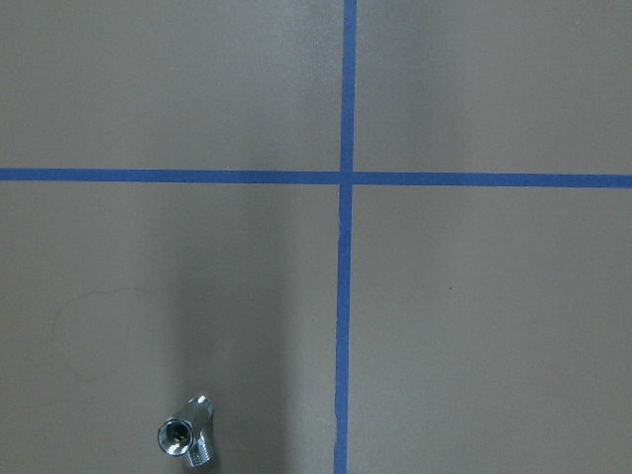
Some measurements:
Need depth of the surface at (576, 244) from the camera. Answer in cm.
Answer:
approx. 34.9 cm
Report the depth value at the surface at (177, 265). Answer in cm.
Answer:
approx. 36.1 cm
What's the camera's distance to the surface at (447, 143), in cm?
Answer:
approx. 35.4 cm
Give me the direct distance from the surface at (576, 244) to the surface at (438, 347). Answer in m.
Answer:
approx. 0.132 m
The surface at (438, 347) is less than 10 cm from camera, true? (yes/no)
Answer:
no
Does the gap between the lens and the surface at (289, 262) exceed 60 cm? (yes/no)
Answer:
no
